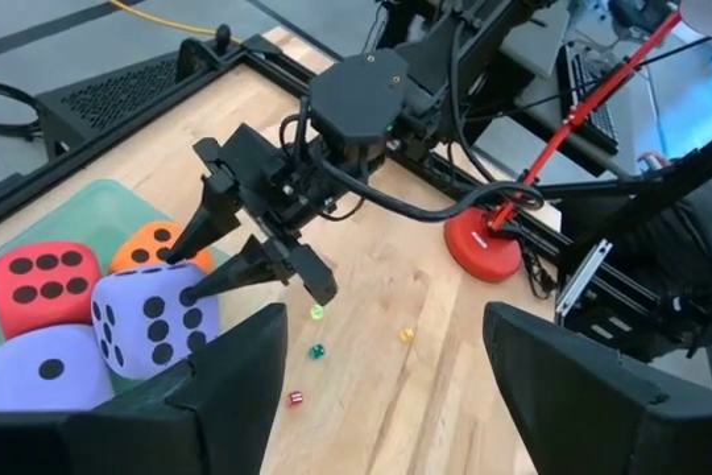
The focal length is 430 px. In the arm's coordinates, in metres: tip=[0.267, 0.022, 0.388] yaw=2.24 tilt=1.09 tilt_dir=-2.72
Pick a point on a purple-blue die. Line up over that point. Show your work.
Purple-blue die: at (44, 376)
Going straight down, the gripper lands: below the image
Offset right in the image ≈ -0.132 m
Offset up in the image ≈ 0.075 m
Image right, in the arm's axes = (cos(yaw), sin(yaw)) = (cos(2.24), sin(2.24)) = (-0.620, 0.784)
Image up, in the arm's axes = (-sin(yaw), cos(yaw)) = (-0.784, -0.620)
Move = offset right × image right + offset up × image up = -0.132 × (-0.620, 0.784) + 0.075 × (-0.784, -0.620) = (0.023, -0.150) m
New position = tip + move = (0.267, 0.022) + (0.023, -0.150) = (0.290, -0.128) m
Distance to move = √(0.023² + (-0.150)²) = 0.152 m
Lined up to begin with (within 0.02 m)? 0.152 ≥ 0.02, so no
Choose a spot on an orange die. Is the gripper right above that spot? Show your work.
Orange die: at (149, 243)
Going straight down, the gripper lands: below the image
Offset right in the image ≈ -0.092 m
Offset up in the image ≈ 0.218 m
Image right, in the arm's axes = (cos(yaw), sin(yaw)) = (cos(2.24), sin(2.24)) = (-0.620, 0.784)
Image up, in the arm's axes = (-sin(yaw), cos(yaw)) = (-0.784, -0.620)
Move = offset right × image right + offset up × image up = -0.092 × (-0.620, 0.784) + 0.218 × (-0.784, -0.620) = (-0.114, -0.207) m
New position = tip + move = (0.267, 0.022) + (-0.114, -0.207) = (0.153, -0.185) m
Distance to move = √((-0.114)² + (-0.207)²) = 0.236 m
Lined up (within 0.02 m)? 0.236 ≥ 0.02, so no
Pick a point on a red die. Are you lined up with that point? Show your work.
Red die: at (44, 285)
Going straight down, the gripper lands: below the image
Offset right in the image ≈ -0.161 m
Offset up in the image ≈ 0.151 m
Image right, in the arm's axes = (cos(yaw), sin(yaw)) = (cos(2.24), sin(2.24)) = (-0.620, 0.784)
Image up, in the arm's axes = (-sin(yaw), cos(yaw)) = (-0.784, -0.620)
Move = offset right × image right + offset up × image up = -0.161 × (-0.620, 0.784) + 0.151 × (-0.784, -0.620) = (-0.019, -0.220) m
New position = tip + move = (0.267, 0.022) + (-0.019, -0.220) = (0.248, -0.198) m
Distance to move = √((-0.019)² + (-0.220)²) = 0.221 m
Lined up (within 0.02 m)? 0.221 ≥ 0.02, so no
